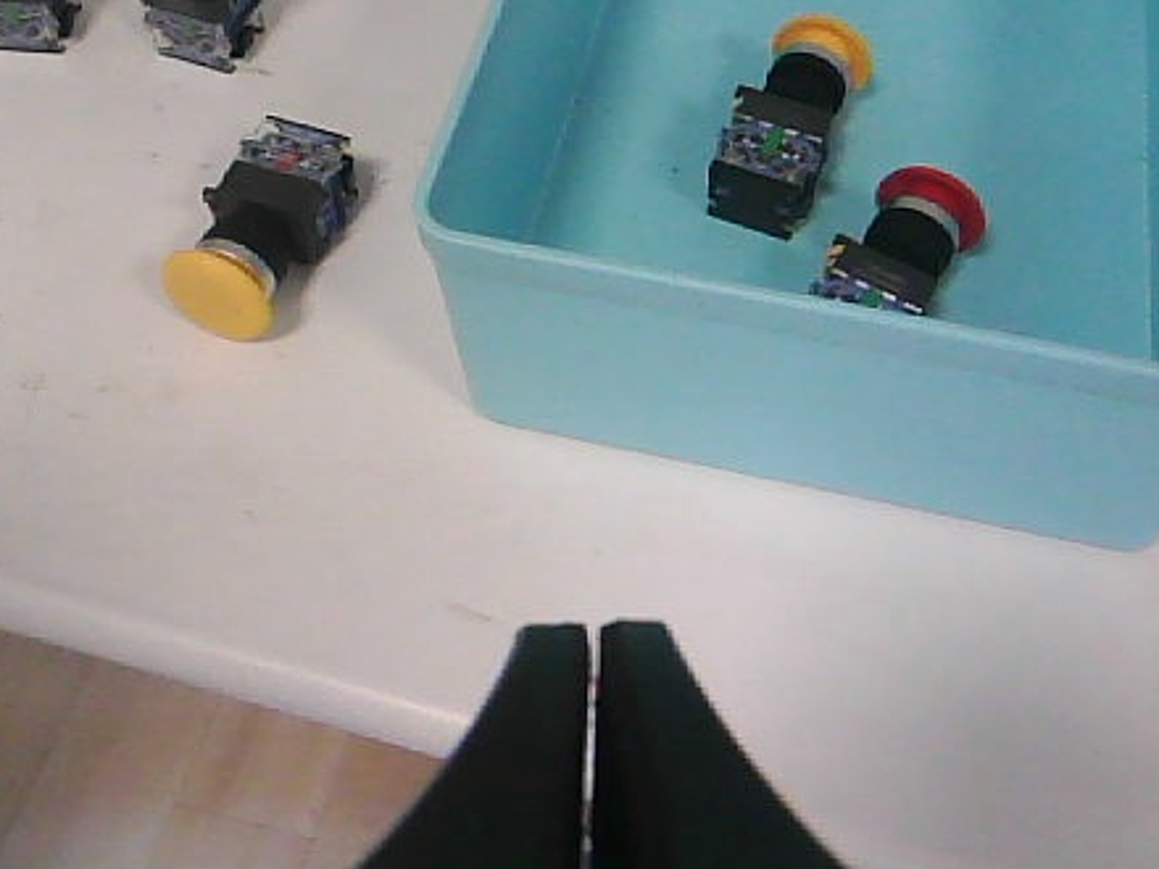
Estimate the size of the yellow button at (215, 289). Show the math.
Real size ≈ 3.8 cm
Edges: (164, 264), (273, 318)
Apparent size = √((273 − 164)² + (318 − 264)²) = 122 px
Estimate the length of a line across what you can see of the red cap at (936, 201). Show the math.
Real size ≈ 3.8 cm
Edges: (891, 176), (987, 230)
Apparent size = √((987 − 891)² + (230 − 176)²) = 110 px
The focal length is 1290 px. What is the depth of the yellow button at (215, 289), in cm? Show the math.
Distance = focal length × real size / apparent size = 1290 × 3.8 / 122 = 40.2 cm
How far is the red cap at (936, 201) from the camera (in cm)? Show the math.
Distance = focal length × real size / apparent size = 1290 × 3.8 / 110 = 44.6 cm
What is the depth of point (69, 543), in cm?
39.3
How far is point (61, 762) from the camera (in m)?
1.110
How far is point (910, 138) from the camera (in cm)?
49.8
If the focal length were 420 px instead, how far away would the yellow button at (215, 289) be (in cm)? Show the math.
Distance = focal length × real size / apparent size = 420 × 3.8 / 122 = 13.1 cm
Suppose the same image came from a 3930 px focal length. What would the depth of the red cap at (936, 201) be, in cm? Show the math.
Distance = focal length × real size / apparent size = 3930 × 3.8 / 110 = 135.8 cm
